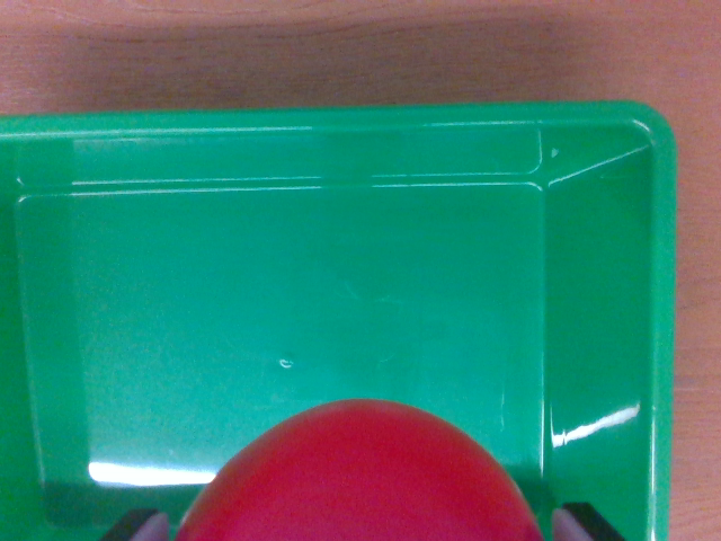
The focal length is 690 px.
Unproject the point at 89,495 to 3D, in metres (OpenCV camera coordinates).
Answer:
(-0.189, 0.148, 0.477)

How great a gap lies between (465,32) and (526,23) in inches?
1.52

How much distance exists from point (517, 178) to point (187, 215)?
21.6 centimetres

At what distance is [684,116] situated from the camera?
17.49 inches

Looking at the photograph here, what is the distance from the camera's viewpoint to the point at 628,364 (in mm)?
359

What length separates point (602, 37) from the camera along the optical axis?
0.439m

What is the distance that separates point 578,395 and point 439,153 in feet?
0.554

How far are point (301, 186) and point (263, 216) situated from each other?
0.032m

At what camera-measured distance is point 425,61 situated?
1.450 ft

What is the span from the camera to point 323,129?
32.2 centimetres

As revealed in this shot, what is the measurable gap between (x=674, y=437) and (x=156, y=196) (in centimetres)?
38.1

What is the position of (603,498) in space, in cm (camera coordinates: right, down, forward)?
(13.7, 12.7, 40.1)

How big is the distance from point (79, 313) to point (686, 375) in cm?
40.7

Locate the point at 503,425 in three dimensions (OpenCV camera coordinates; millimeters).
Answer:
(93, 99, 466)

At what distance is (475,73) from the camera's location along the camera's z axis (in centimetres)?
44.2

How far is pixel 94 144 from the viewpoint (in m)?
0.363

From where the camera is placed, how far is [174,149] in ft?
1.254

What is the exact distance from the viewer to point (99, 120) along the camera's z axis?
32.4cm
